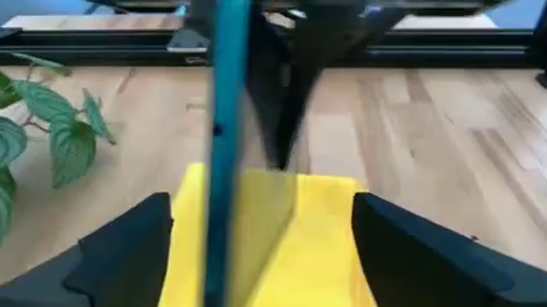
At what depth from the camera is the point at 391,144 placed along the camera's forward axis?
0.394 m

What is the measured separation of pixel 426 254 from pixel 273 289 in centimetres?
19.5

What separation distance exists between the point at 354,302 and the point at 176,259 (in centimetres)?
12.1

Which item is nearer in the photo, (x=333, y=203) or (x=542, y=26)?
(x=333, y=203)

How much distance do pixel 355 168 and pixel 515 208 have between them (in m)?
0.123

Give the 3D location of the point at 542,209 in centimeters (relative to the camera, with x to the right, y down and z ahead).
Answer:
(20.5, 4.3, 33.1)

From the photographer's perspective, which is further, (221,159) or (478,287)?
(221,159)

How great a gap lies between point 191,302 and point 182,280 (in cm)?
1.8

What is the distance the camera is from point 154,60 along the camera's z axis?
51.6 centimetres

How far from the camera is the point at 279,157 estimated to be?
0.200 metres

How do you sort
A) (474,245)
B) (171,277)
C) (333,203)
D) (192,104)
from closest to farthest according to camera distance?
(474,245), (171,277), (333,203), (192,104)

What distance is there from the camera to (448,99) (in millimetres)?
456

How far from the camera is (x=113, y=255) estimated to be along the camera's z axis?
0.067m

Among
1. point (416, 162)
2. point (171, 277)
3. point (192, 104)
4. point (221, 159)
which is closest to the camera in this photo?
point (221, 159)

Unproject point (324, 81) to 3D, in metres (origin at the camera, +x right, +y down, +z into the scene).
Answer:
(0.059, -0.087, 0.489)

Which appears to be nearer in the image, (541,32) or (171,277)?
(171,277)

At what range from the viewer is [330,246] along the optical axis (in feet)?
0.935

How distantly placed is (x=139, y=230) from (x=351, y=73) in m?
0.456

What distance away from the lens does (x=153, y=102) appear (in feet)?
1.472

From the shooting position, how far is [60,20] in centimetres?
62.2

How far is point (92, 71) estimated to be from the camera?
1.672 ft

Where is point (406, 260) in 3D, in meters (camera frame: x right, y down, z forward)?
(0.026, 0.021, 0.084)

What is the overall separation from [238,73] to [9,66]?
544 mm
